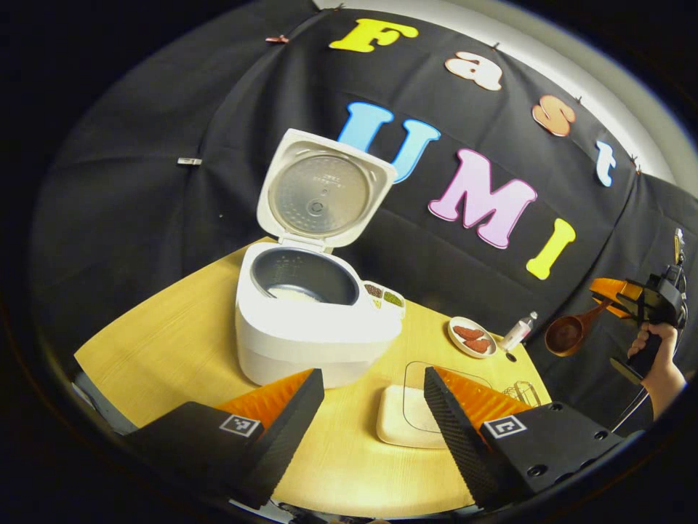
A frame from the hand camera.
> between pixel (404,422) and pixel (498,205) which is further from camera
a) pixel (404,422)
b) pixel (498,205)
b)
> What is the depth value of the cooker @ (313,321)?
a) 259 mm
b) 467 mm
a)
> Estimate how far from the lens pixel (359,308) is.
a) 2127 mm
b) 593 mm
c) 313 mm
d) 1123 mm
c)
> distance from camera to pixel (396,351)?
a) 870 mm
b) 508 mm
b)
